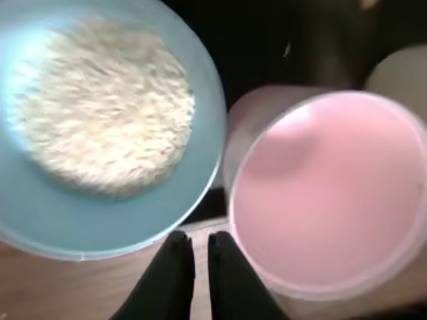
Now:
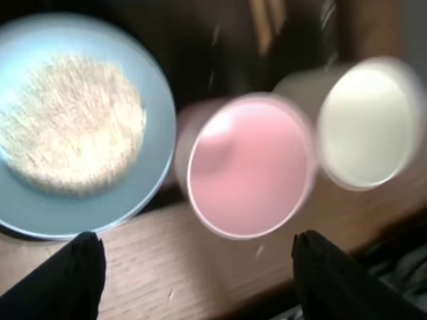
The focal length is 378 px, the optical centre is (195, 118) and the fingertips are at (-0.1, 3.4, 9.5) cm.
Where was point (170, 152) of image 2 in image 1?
[219, 154]
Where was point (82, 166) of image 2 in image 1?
[112, 163]
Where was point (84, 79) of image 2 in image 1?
[114, 54]
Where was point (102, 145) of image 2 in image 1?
[135, 139]
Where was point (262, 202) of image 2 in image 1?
[348, 236]
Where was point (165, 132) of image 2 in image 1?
[215, 127]
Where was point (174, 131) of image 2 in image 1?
[224, 128]
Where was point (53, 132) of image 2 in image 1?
[77, 121]
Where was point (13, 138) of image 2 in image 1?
[32, 126]
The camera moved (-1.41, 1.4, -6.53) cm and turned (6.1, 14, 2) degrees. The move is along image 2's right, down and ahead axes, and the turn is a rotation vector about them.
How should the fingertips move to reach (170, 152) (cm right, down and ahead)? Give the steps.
Match in image 1: (219, 154)
Lens distortion: small
Corrected for the turn = (219, 154) rotated by (-6.1, -14, -2) degrees = (127, 197)
Parallax in y = 197 - 152 = 45 px
Pixels from centre = 197 - 118 = 79 px
Depth = (focal length * move down - pixels from centre * move ahead) / parallax = (378 * 1.4 - 79 * (-6.53)) / 45 = (529.2 - (-515.87)) / 45 = 1045.07 / 45 = 23.2 cm
Right of the camera = (x - centre x) * depth / focal length = (170 - 195) * 23.2 / 378 = -1.5 cm
Down from the camera = (y - centre y) * depth / focal length = (152 - 118) * 23.2 / 378 = 2.1 cm
From the fingertips = (right, down, depth) - fingertips = (-1.5, 2.1, 23.2) - (-0.1, 3.4, 9.5) = (-1.4, -1.3, 13.7) cm
Is that point where the fingertips would close? no
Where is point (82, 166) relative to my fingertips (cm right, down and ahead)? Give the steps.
Match in image 1: (112, 163)
Lens distortion: small
Corrected for the turn = (112, 163) rotated by (-6.1, -14, -2) degrees = (7, 216)
Parallax in x = 7 - 82 = -75 px
Pixels from centre = 7 - 195 = -188 px
Depth = (focal length * move right - pixels from centre * move ahead) / parallax = (378 * (-1.41) - (-188) * (-6.53)) / (-75) = (-532.98 - 1227.64) / (-75) = -1760.62 / (-75) = 23.5 cm
Right of the camera = (x - centre x) * depth / focal length = (82 - 195) * 23.5 / 378 = -7.0 cm
Down from the camera = (y - centre y) * depth / focal length = (166 - 118) * 23.5 / 378 = 3.0 cm
From the fingertips = (right, down, depth) - fingertips = (-7.0, 3.0, 23.5) - (-0.1, 3.4, 9.5) = (-6.9, -0.4, 14.0) cm
Is that point where the fingertips would close? no
